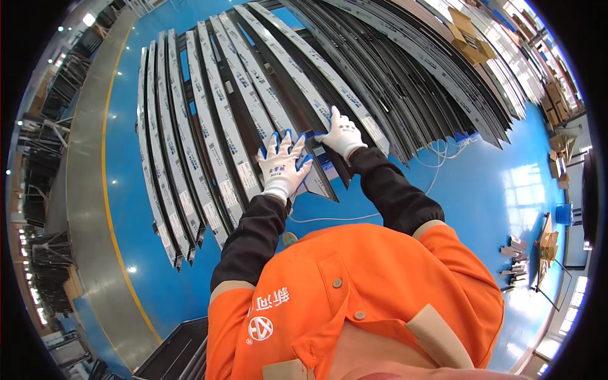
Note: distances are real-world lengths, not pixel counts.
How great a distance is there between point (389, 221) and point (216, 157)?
45.4cm

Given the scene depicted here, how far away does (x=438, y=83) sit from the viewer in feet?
1.529

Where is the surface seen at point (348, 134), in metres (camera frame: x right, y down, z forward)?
(0.113, -0.154, 0.439)

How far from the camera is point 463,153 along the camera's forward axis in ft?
4.400

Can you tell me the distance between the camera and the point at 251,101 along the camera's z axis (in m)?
0.496

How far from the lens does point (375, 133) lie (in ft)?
1.563

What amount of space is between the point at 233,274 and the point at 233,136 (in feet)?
1.218

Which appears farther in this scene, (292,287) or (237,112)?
(237,112)

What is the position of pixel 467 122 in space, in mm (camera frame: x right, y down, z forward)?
(613, -278, 473)

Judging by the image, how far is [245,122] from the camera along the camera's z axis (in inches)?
21.55

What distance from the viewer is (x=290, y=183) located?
0.440 meters

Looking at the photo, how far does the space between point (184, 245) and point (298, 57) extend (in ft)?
2.357

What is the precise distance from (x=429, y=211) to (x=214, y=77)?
707 mm

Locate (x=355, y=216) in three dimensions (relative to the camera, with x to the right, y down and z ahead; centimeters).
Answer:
(43.3, 15.0, 149.8)

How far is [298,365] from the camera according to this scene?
11.2 cm

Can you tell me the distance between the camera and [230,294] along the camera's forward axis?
226mm

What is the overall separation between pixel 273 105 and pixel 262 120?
5.4 cm

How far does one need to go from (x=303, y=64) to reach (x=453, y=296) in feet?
2.352

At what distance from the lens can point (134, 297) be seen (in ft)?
4.555
